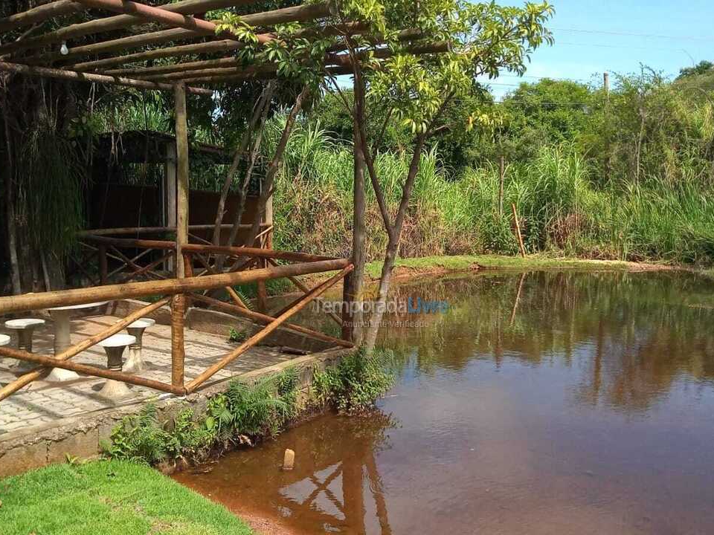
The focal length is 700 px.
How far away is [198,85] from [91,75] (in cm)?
170

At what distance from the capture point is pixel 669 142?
62.4 ft

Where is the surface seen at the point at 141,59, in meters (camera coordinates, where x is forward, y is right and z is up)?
(6.20, -1.87, 1.81)

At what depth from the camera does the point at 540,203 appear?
57.4 feet

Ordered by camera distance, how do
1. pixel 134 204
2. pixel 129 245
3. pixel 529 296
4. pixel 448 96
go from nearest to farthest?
pixel 448 96, pixel 129 245, pixel 134 204, pixel 529 296

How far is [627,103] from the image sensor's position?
1940cm

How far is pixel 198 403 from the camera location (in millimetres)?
4906

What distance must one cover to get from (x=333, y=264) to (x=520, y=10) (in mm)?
2532

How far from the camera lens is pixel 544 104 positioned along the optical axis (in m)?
24.9

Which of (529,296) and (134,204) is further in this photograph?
(529,296)

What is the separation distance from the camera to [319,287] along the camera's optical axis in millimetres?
5927

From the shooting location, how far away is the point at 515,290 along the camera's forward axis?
13.2 m

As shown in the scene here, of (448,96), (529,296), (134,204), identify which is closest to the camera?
(448,96)

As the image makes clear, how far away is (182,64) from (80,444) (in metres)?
3.49

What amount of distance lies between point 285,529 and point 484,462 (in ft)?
5.70

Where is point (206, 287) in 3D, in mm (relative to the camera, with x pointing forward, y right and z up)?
(4912, -1041, -142)

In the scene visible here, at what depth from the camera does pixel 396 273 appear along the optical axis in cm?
1388

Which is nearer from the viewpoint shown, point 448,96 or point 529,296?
point 448,96

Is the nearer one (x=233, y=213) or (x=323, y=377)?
(x=323, y=377)

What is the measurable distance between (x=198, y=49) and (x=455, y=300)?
7.45 metres

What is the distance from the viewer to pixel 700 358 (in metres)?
8.29

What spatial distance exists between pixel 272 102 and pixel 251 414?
216 inches

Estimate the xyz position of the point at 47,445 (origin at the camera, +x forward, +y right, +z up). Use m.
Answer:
(4.10, -1.77, -1.02)
